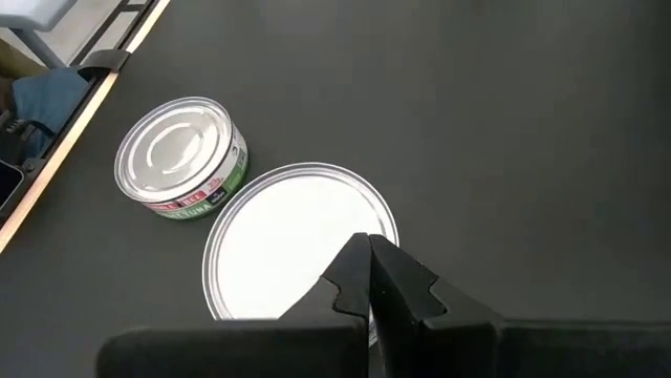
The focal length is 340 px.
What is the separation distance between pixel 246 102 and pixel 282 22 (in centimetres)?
10.1

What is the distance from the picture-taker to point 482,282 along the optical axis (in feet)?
0.604

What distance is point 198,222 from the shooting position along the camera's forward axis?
0.778ft

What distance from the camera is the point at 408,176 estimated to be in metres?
0.223

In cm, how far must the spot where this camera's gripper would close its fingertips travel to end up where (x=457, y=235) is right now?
10.8

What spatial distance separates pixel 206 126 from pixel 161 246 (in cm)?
8.8

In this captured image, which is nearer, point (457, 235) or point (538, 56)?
point (457, 235)

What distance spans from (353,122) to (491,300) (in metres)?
0.149

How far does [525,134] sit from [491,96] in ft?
0.129

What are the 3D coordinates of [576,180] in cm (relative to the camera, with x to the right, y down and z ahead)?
(14.3, -0.7, 20.1)

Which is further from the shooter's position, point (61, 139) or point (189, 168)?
point (61, 139)

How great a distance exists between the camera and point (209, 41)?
33.4 centimetres

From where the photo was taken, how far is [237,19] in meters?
0.344

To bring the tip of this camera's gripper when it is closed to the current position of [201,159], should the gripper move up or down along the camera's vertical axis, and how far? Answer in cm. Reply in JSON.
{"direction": "up", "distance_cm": 3.9}

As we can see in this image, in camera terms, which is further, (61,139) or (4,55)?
(4,55)

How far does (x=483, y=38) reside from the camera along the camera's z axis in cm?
26.9

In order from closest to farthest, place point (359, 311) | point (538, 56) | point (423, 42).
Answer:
point (359, 311) → point (538, 56) → point (423, 42)

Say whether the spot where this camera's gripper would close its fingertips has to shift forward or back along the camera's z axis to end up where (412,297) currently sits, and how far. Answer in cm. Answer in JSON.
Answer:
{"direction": "back", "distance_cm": 4.3}

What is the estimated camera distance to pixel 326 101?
26.8 centimetres

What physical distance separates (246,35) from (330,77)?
111 mm

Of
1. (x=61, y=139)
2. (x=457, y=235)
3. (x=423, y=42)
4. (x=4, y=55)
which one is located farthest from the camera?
(x=4, y=55)

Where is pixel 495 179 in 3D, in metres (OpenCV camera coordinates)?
(0.099, -0.008, 0.211)

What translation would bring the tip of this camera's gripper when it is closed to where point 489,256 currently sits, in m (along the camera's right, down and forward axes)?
(0.075, 0.018, 0.081)

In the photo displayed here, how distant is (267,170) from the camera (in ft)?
0.807

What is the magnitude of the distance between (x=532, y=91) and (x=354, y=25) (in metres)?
0.160

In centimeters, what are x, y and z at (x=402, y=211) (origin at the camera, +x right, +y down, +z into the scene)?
(4.1, 1.3, 21.3)

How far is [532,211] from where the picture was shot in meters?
0.197
